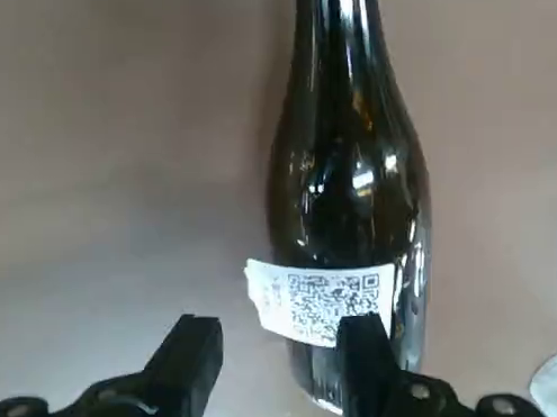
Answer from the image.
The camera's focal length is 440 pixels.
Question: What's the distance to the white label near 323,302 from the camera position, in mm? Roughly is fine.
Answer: 203mm

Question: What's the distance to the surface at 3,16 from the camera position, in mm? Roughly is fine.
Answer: 180mm

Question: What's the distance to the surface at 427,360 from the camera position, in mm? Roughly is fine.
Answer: 394mm

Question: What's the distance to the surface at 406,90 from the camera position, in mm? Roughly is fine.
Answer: 243mm

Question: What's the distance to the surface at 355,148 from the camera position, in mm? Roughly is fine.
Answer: 185mm

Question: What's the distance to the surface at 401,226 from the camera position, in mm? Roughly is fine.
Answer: 195mm

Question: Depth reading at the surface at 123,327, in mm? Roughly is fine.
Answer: 280mm

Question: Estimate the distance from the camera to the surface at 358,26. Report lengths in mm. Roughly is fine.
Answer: 170mm

